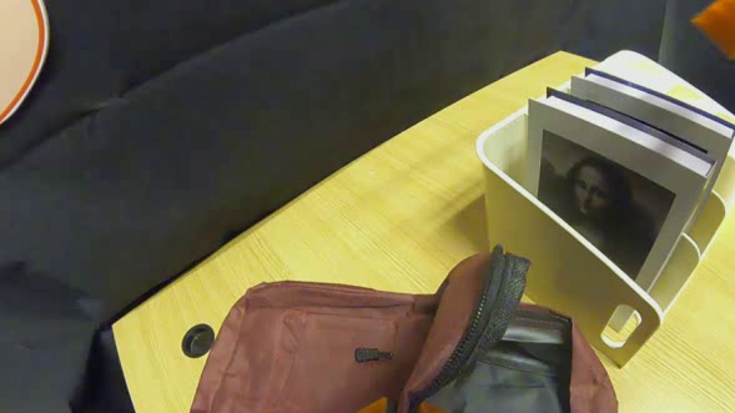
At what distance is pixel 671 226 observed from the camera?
0.250m

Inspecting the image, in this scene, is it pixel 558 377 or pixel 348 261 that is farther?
pixel 348 261

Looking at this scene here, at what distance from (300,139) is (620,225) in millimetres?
432

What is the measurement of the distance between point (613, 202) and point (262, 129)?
0.422 meters

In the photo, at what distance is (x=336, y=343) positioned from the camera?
0.356 m

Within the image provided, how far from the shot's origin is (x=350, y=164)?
27.45 inches

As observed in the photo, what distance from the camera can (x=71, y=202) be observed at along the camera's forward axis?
0.393 metres

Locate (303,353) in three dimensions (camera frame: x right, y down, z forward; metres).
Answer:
(-0.062, 0.157, 0.352)

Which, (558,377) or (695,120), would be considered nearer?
(695,120)

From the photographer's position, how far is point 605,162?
28.4 cm

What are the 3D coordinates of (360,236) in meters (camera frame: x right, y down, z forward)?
(-0.011, 0.049, 0.579)

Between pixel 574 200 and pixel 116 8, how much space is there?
1.632 ft

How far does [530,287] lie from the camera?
0.433 meters

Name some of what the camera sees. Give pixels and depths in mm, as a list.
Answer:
- schoolbag (327, 378): 337 mm
- wooden table (365, 202): 626 mm
- shelf (553, 251): 350 mm

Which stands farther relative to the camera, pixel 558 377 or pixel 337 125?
pixel 337 125

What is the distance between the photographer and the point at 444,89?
2.251 feet

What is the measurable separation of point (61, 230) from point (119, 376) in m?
0.295

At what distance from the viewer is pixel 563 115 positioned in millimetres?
297
